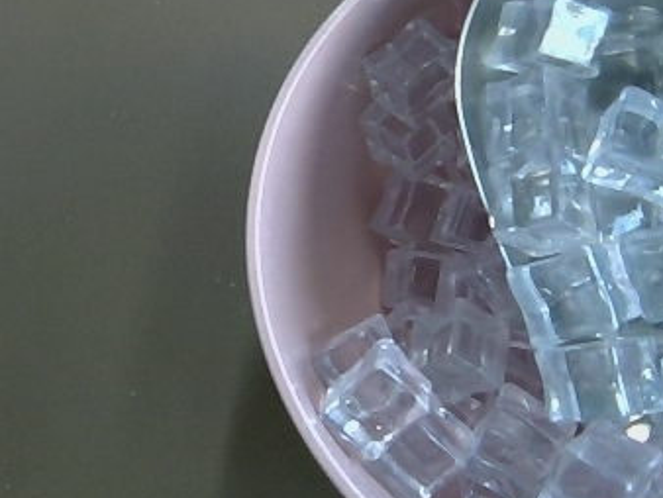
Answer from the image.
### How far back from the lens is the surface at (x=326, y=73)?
26.1 cm

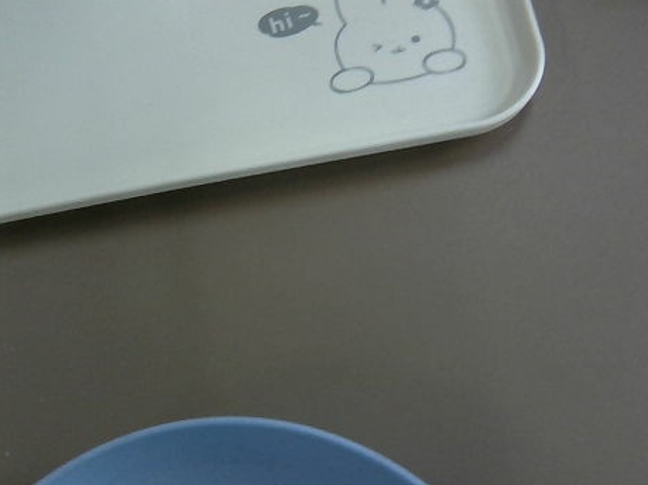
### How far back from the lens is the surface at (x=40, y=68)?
31.6 cm

